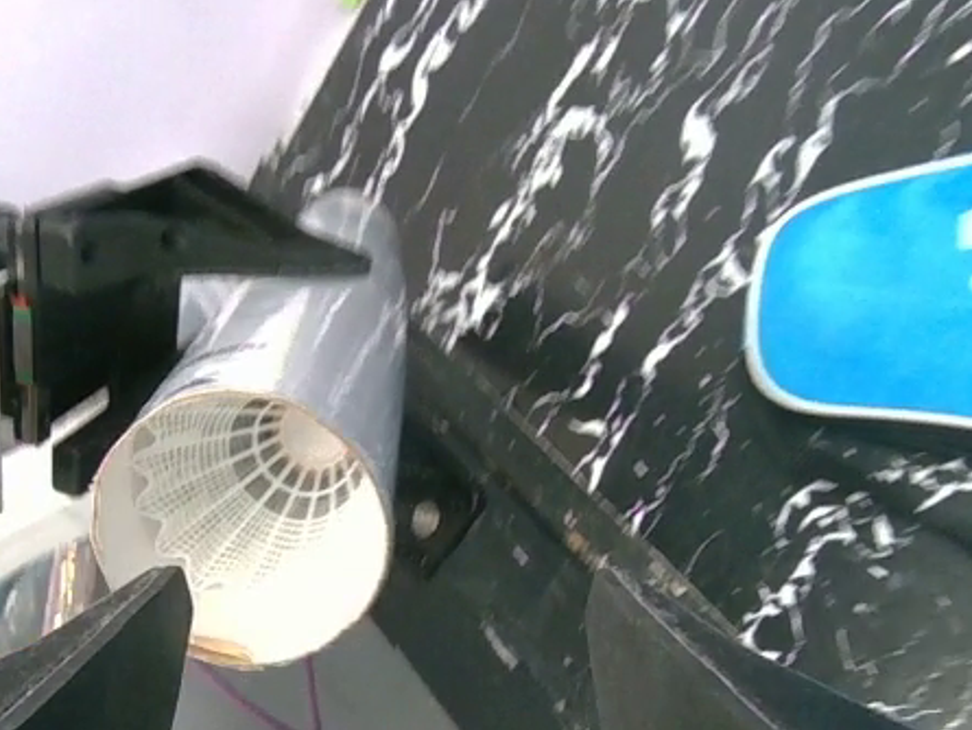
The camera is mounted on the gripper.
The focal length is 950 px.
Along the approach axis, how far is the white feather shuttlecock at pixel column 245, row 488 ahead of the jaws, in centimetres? 8.2 cm forward.
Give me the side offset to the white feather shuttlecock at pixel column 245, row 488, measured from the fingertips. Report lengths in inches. I'd say 1.6 in to the left.
